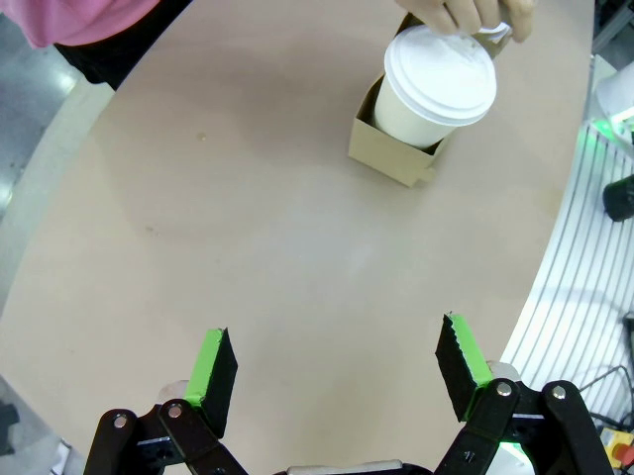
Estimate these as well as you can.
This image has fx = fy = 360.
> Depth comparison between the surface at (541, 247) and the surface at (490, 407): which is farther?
the surface at (541, 247)
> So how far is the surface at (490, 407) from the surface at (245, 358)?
approx. 0.332 metres
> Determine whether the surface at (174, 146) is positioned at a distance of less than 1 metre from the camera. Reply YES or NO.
YES
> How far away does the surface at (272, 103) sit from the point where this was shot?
approx. 0.416 metres
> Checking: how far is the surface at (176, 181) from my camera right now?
approx. 0.403 metres
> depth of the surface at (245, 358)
approx. 0.375 metres
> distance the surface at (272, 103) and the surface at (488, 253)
approx. 0.316 metres
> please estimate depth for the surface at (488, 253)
approx. 0.390 metres
